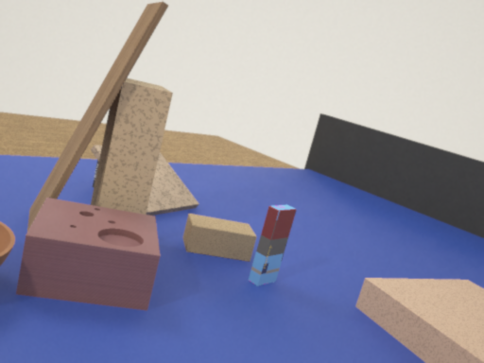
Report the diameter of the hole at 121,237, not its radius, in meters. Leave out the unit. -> 0.033
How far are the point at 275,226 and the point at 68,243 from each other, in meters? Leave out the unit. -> 0.174
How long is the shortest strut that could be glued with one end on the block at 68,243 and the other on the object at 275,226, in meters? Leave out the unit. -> 0.092
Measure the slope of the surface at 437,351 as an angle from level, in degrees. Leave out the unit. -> 90
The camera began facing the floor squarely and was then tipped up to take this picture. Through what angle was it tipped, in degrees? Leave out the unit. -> 78
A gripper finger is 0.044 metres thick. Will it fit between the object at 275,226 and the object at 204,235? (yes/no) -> no
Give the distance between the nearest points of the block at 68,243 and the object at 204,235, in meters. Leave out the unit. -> 0.054
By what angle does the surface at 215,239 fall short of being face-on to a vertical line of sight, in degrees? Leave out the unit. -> 90
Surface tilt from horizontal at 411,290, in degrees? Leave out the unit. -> 0
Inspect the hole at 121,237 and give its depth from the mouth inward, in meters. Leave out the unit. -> 0.005
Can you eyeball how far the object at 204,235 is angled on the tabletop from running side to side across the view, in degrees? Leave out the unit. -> 12
